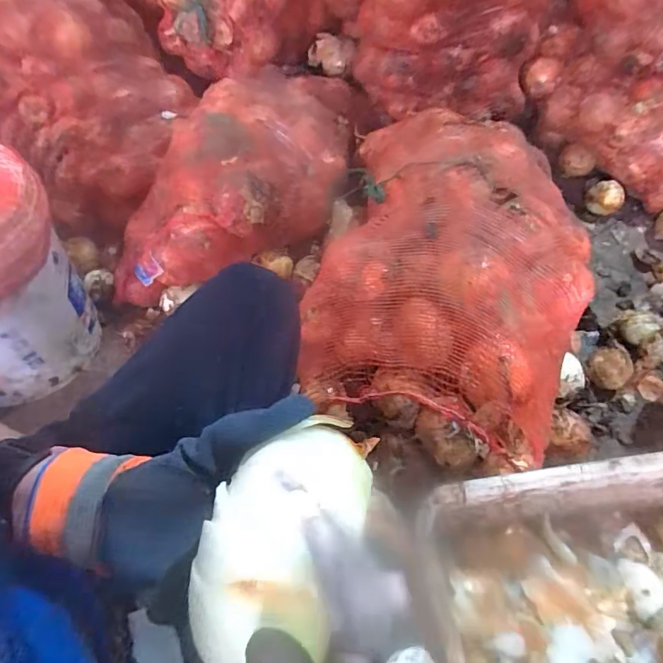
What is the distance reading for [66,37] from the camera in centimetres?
80.9

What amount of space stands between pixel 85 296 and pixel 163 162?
27.4 centimetres

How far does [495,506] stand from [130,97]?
903mm

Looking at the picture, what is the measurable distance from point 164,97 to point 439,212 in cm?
59.4

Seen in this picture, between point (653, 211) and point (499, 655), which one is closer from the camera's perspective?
point (499, 655)

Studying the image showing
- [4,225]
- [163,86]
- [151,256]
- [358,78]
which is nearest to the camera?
[4,225]

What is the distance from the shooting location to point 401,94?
36.96 inches

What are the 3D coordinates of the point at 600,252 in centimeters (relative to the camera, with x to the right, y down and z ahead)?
(62.3, -18.3, 106.8)

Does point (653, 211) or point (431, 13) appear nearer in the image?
point (431, 13)

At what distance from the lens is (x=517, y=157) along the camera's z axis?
69.3cm

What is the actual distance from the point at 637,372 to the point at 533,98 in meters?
0.698

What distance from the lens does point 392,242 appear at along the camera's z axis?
2.103ft

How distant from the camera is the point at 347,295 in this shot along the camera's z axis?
2.099 ft

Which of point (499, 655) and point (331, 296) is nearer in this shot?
point (499, 655)

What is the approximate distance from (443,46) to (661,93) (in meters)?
0.520

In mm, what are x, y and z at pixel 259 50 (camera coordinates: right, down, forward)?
(-150, -583, 957)

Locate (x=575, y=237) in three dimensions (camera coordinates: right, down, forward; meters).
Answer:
(0.355, -0.138, 0.673)

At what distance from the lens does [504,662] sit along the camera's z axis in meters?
0.457

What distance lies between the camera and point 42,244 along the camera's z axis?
61.0cm

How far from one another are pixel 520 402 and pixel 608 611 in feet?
0.765

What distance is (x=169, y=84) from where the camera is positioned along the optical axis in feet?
2.983

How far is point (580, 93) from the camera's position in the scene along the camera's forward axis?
1064 mm

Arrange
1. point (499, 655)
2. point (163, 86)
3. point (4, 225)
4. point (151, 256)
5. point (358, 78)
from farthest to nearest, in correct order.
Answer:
point (358, 78) > point (163, 86) > point (151, 256) > point (4, 225) > point (499, 655)
